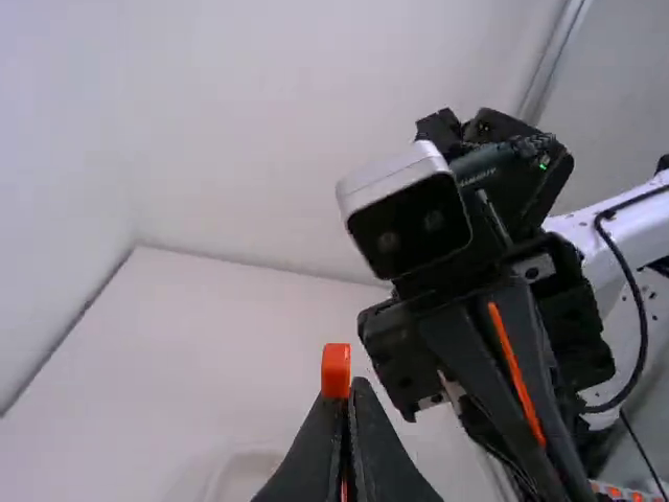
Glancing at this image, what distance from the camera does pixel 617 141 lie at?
91.9cm

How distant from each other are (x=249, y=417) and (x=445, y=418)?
0.330m

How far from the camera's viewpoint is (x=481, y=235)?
17.8 centimetres

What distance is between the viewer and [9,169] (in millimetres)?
479

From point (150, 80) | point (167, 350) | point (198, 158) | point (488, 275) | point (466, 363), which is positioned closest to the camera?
point (466, 363)

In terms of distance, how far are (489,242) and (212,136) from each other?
79.7 centimetres

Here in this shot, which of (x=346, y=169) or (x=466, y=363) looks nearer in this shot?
(x=466, y=363)

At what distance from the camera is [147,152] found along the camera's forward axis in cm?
85.9

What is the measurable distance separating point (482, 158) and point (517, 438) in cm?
9.6

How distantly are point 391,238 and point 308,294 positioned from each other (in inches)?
31.66

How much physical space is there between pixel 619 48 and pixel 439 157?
948 mm

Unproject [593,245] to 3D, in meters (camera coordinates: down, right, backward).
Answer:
(-0.007, 0.190, -0.309)

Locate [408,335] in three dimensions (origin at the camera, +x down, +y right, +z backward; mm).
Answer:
(35, 28, -177)

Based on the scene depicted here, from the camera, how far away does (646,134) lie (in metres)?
0.916

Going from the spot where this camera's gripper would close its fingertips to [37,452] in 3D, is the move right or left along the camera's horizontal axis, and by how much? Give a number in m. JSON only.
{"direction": "left", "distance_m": 0.366}

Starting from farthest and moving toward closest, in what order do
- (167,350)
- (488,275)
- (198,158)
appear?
(198,158) > (167,350) > (488,275)

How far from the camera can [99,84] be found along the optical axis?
66.3cm

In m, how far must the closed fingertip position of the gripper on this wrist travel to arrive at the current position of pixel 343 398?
0.014

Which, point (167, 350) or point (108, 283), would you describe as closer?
point (167, 350)

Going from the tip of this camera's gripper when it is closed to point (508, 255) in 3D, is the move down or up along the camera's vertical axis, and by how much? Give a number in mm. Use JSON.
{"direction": "up", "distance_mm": 34}

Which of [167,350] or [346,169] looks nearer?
[167,350]

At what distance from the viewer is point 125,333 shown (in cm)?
68.8

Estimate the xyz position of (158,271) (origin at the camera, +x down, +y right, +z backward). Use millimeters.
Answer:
(35, -398, -872)

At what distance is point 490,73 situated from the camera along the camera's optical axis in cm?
84.8

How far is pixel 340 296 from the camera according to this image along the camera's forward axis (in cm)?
97.0

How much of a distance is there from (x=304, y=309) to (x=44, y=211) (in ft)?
1.629

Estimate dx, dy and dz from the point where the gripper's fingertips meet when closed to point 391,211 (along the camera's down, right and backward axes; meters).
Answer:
(-0.050, 0.016, -0.050)
